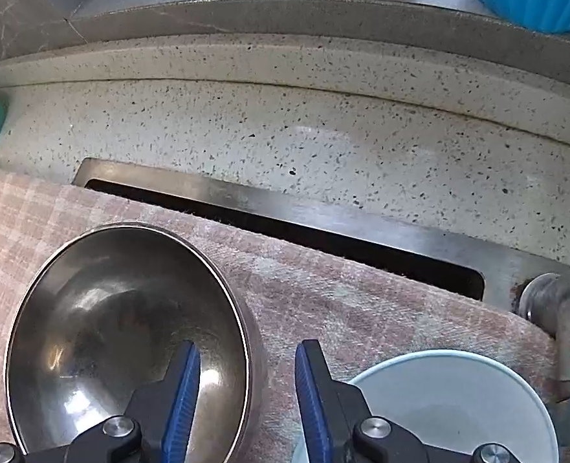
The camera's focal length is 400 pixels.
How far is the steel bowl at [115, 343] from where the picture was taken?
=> approx. 19.2 cm
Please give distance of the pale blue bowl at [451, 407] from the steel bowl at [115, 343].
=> approx. 16.7 cm
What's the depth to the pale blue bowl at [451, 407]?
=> approx. 14.2 cm
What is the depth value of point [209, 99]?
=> approx. 33.5 cm
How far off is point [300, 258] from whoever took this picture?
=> approx. 22.7 cm
